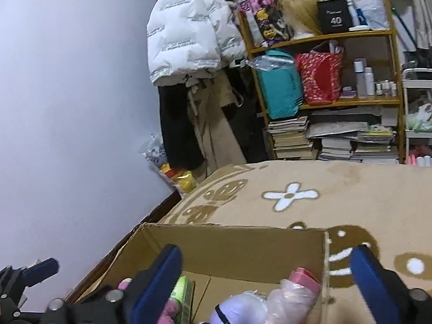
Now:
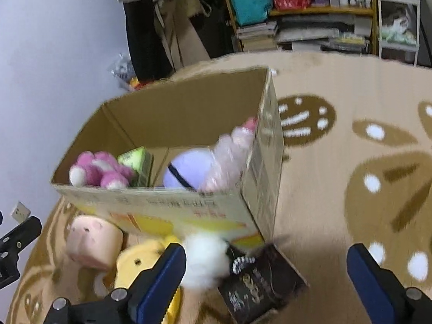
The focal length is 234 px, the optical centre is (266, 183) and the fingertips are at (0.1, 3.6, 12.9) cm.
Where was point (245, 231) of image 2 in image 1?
out of view
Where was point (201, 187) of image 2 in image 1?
out of view
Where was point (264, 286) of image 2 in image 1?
out of view
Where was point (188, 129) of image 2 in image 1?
[234, 268]
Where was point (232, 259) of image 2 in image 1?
out of view
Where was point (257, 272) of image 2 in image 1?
out of view
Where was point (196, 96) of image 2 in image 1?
[247, 245]
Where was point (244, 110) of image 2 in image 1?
[296, 261]
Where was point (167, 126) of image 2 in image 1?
[212, 261]
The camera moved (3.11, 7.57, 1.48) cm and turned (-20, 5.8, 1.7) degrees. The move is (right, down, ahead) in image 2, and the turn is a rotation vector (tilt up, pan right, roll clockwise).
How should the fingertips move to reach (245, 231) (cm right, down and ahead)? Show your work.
Match in image 1: out of view, so can't triangulate
Estimated depth ≈ 17.5 cm
Right of the camera = (x − centre x) × depth ÷ focal length = (245 − 266) × 17.5 ÷ 234 = -1.6 cm
Down from the camera = (y − centre y) × depth ÷ focal length = (231 − 183) × 17.5 ÷ 234 = 3.6 cm
Offset = (right, down, depth) − fingertips = (-1.6, 3.6, 17.5) − (0.1, 3.6, 12.9) = (-1.7, 0.0, 4.6) cm
Would the fingertips close on that exact spot? no
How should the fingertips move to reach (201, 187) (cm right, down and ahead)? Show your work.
Match in image 1: out of view, so can't triangulate
Estimated depth ≈ 22.0 cm
Right of the camera = (x − centre x) × depth ÷ focal length = (201 − 266) × 22.0 ÷ 234 = -6.1 cm
Down from the camera = (y − centre y) × depth ÷ focal length = (187 − 183) × 22.0 ÷ 234 = 0.4 cm
Offset = (right, down, depth) − fingertips = (-6.1, 0.4, 22.0) − (0.1, 3.6, 12.9) = (-6.2, -3.2, 9.1) cm
Would the fingertips close on that exact spot? no
